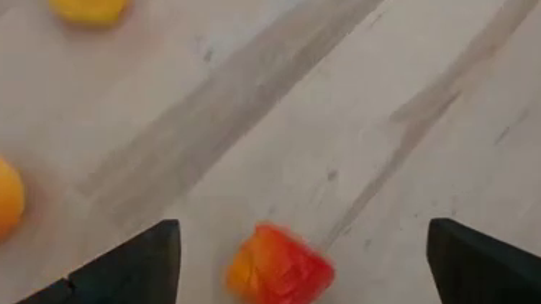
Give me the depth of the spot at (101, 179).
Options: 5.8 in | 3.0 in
5.8 in
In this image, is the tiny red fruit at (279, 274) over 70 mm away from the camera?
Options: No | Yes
Yes
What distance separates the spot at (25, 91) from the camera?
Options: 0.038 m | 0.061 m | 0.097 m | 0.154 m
0.154 m
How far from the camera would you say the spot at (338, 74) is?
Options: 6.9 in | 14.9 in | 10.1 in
6.9 in
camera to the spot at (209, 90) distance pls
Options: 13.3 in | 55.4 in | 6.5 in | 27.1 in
6.5 in
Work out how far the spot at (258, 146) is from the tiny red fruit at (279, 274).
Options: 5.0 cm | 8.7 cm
5.0 cm
